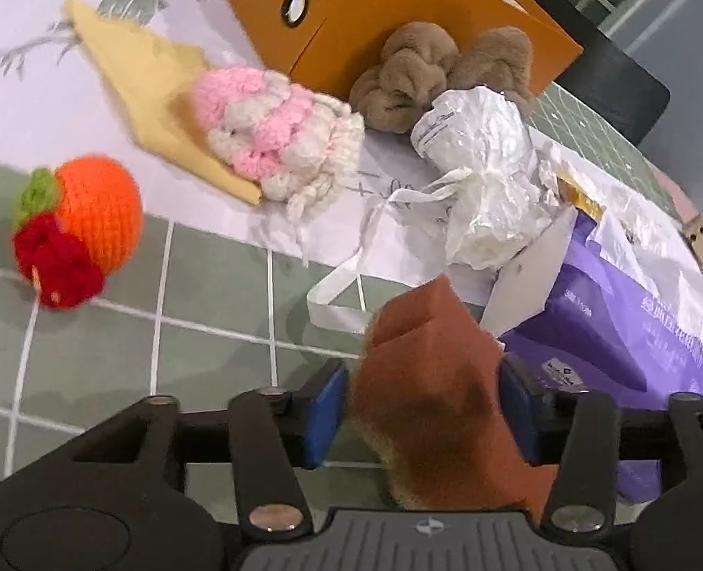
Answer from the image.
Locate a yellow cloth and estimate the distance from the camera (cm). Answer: column 131, row 62, 24 cm
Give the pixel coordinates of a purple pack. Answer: column 620, row 338
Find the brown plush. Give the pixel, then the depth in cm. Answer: column 420, row 76, 29 cm
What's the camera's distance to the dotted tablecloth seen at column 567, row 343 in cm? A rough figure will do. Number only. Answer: Dotted tablecloth not found
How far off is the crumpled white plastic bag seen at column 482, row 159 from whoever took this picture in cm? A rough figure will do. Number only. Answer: 29
